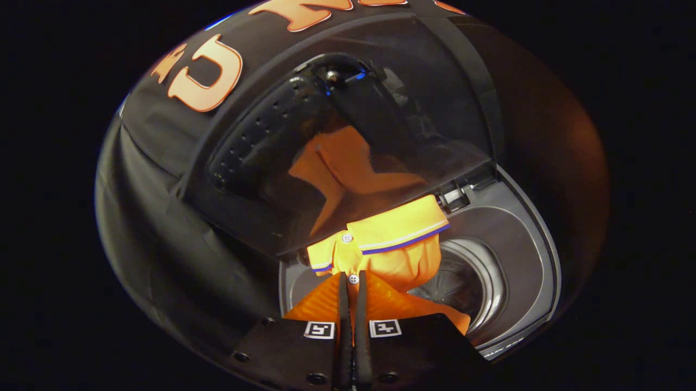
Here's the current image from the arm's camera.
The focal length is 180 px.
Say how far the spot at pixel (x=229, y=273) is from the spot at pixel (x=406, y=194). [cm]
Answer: 72.7 cm
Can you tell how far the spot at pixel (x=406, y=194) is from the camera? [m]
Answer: 0.201 m
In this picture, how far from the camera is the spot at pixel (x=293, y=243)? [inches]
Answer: 10.4 in
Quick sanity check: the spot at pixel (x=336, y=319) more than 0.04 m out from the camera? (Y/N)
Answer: Y
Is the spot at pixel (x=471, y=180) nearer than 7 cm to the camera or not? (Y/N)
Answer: N
